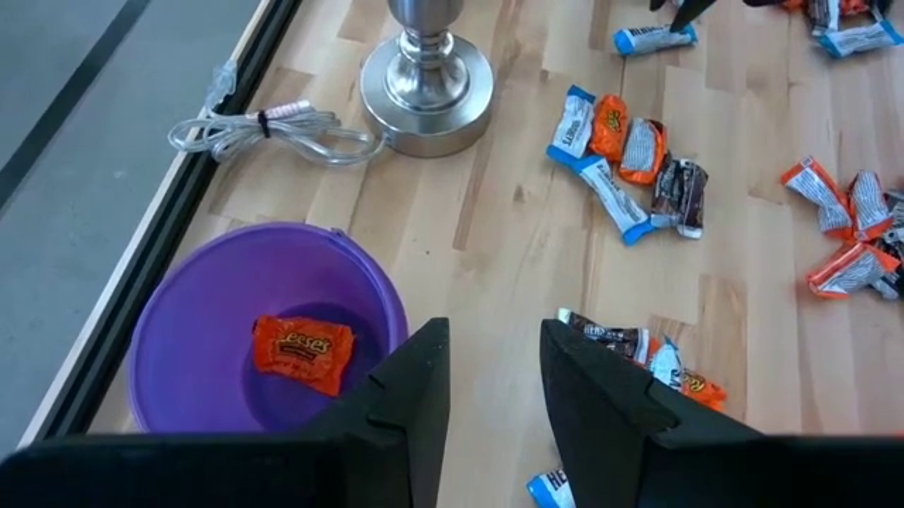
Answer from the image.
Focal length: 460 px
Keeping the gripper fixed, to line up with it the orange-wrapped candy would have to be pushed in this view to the right.
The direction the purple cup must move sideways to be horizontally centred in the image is right.
